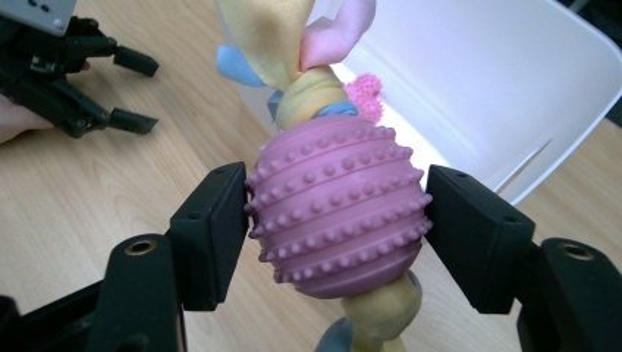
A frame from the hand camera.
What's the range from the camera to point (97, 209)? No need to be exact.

approx. 29cm

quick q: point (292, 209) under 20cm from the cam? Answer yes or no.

yes

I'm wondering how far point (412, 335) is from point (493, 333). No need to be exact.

approx. 7cm

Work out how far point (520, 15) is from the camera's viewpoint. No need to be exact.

approx. 24cm

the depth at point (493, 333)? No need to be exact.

approx. 27cm

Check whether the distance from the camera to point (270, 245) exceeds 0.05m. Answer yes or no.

yes

